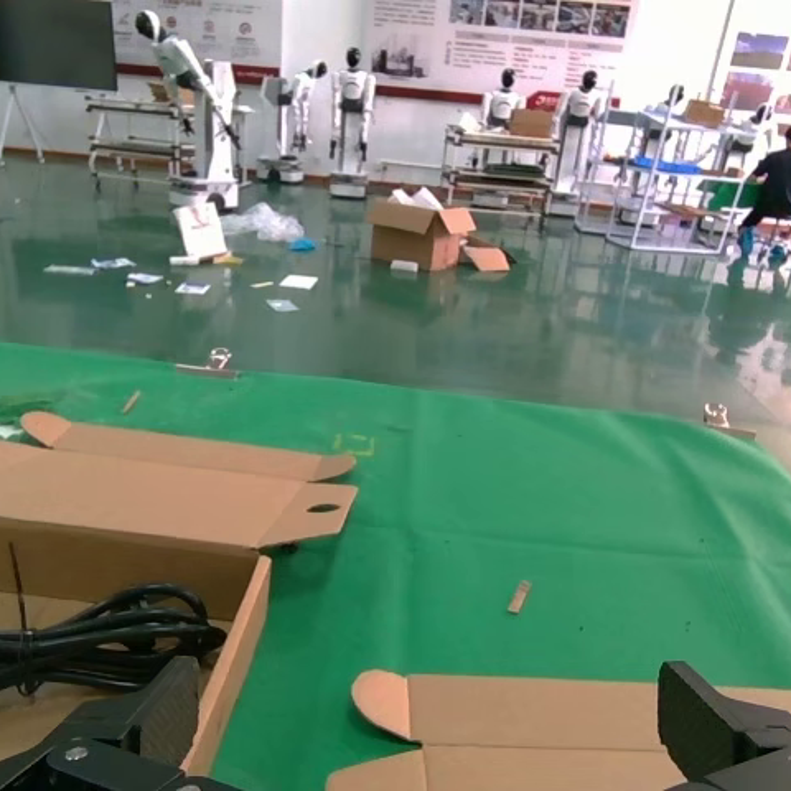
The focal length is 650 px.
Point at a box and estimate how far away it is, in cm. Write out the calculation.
Position in the image: (417, 234)
Endpoints: (373, 231), (459, 240)
Apparent size = √((459 − 373)² + (240 − 231)²) = 86 px
Real size ≈ 57.4 cm
Depth = focal length × real size / apparent size = 650 × 57.4 / 86 = 433.8 cm
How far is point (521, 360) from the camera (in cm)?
306.6
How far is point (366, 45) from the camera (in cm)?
615.6
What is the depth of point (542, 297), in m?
4.04
